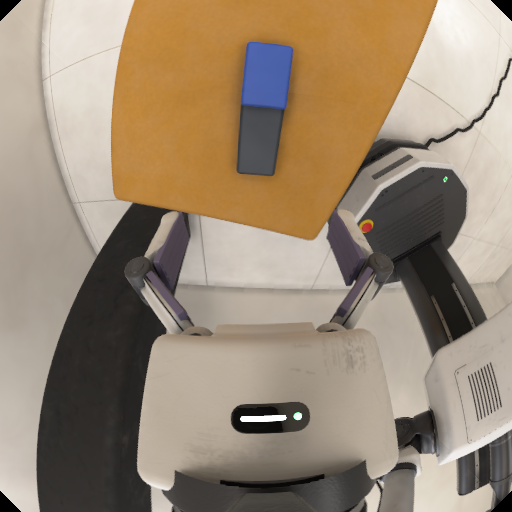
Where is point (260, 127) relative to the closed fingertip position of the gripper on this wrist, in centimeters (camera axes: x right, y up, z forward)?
(0.4, 12.7, 7.6)

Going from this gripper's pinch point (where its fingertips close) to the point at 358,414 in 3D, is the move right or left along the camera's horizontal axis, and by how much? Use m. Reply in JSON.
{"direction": "right", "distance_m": 0.025}

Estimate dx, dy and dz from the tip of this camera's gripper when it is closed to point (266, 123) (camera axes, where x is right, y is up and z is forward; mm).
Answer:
(10, 131, 72)

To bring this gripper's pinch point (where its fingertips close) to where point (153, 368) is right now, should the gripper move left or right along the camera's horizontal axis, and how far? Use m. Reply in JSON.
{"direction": "left", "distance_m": 0.030}

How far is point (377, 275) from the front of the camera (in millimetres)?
90

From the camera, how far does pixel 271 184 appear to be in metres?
0.28

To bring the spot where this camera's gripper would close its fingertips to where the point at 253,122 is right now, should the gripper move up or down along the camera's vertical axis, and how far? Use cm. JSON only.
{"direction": "up", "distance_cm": 13.1}

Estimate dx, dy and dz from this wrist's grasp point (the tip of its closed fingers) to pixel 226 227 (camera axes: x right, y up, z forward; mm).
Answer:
(-124, 97, 722)

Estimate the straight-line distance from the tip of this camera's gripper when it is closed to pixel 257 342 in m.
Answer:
0.09

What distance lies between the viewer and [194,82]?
6.79 inches

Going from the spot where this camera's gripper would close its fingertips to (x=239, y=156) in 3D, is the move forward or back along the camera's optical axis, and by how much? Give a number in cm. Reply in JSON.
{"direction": "forward", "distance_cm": 10.2}

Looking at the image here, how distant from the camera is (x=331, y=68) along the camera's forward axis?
0.523ft

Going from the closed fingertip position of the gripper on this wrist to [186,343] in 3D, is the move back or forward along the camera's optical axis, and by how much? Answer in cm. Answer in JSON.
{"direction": "back", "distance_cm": 8.1}

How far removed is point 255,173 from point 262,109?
8.4 cm

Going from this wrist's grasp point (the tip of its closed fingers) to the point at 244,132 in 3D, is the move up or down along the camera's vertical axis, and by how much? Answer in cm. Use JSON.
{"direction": "up", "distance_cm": 12.2}

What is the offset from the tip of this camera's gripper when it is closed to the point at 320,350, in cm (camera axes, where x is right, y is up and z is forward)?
(1.6, -4.8, -8.3)

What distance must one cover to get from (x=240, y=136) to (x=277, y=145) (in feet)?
0.15

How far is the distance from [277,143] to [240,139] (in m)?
0.04

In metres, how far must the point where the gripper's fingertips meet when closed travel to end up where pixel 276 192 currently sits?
0.17

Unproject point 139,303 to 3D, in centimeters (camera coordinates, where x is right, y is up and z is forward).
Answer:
(-25.7, -10.5, 40.5)
